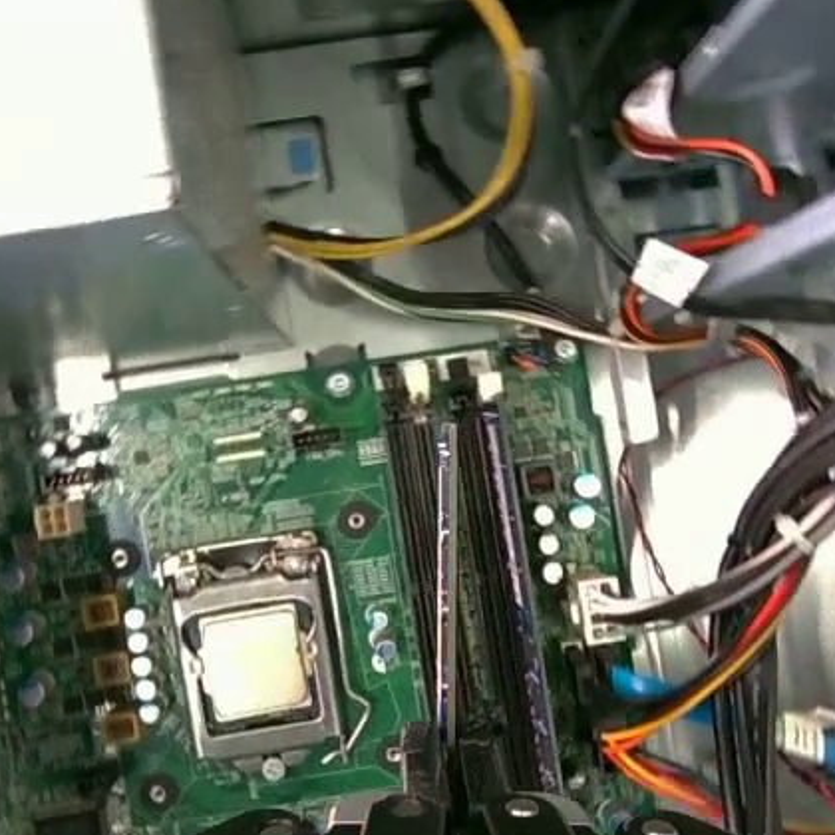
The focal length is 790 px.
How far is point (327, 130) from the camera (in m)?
0.262
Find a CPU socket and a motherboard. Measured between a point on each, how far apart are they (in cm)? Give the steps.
CPU socket: pixel (255, 599), depth ~ 24.4 cm
Motherboard: pixel (136, 619), depth ~ 24.0 cm
Gap across the image ~ 3.6 cm
Depth gap = 24.4 - 24.0 = 0.4 cm
Total distance = sqrt(gap across the image**2 + depth gap**2) = sqrt(3.6**2 + 0.4**2) = 3.6 cm
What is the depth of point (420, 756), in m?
0.134
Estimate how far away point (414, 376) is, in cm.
23.4
